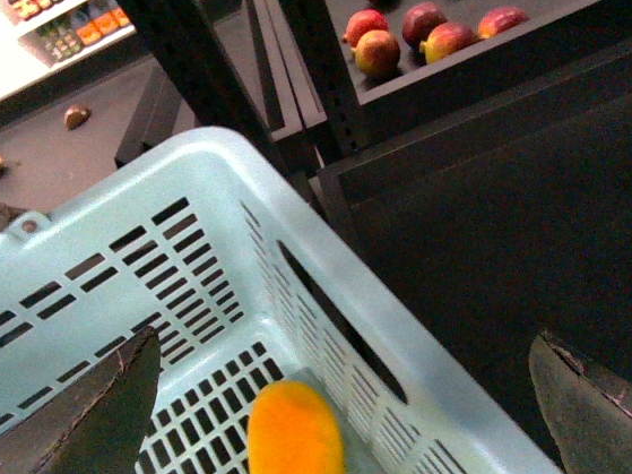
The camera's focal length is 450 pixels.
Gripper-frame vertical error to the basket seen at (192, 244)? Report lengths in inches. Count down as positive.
3.4
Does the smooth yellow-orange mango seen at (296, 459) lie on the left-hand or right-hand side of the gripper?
left
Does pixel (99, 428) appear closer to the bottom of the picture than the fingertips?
Yes
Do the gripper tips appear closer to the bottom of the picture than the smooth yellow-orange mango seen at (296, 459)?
No
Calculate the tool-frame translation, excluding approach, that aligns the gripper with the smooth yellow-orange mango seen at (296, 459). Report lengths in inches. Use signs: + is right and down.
[-0.6, 7.7]
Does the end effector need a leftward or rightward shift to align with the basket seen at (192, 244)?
left
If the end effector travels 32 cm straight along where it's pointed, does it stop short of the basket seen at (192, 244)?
No
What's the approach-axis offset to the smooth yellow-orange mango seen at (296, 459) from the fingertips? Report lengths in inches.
4.1
